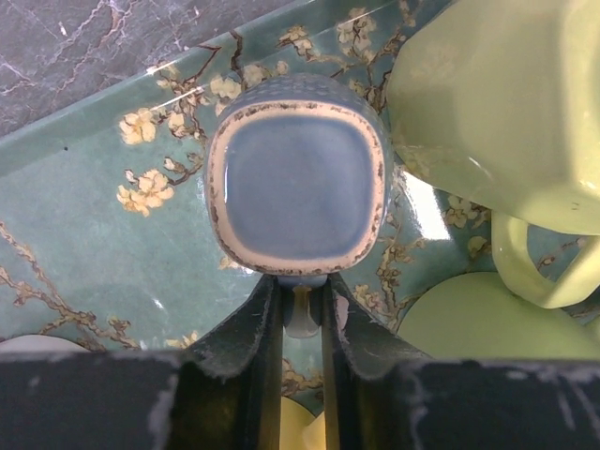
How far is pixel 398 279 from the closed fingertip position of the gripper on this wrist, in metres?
0.07

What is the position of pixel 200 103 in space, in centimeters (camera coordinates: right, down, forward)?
(-4.3, -5.3, 17.7)

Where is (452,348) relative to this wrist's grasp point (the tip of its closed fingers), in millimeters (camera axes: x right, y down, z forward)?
(57, 28, 5)

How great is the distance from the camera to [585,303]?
19.6 cm

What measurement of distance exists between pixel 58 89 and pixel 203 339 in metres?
0.15

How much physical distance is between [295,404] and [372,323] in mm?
139

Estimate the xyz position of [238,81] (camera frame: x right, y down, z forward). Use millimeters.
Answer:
(-26, -62, 174)

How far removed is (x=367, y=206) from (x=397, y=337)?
0.03 m

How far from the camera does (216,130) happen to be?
0.316 ft

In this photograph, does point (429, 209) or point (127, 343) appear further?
point (127, 343)

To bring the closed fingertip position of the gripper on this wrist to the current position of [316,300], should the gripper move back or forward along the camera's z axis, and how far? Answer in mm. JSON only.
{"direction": "back", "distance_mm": 29}

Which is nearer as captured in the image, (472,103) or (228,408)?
(228,408)

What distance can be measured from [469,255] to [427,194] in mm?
37

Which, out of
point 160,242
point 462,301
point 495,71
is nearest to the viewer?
point 495,71

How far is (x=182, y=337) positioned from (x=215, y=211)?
128mm

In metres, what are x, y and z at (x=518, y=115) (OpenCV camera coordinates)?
(0.045, -0.023, 0.082)

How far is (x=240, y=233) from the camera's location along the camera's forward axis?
100mm

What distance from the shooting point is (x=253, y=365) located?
67mm

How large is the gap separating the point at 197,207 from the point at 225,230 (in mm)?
94

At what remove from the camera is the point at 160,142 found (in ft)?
0.59

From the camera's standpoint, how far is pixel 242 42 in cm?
16.1

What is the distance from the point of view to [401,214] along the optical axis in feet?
0.61

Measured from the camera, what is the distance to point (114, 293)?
200 mm

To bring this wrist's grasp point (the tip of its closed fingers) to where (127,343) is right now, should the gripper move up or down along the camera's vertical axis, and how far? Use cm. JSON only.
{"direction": "down", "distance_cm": 4.1}

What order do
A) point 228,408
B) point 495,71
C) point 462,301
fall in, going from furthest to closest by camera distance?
point 462,301 → point 495,71 → point 228,408

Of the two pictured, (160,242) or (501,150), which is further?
(160,242)

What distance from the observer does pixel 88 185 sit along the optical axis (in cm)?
18.7
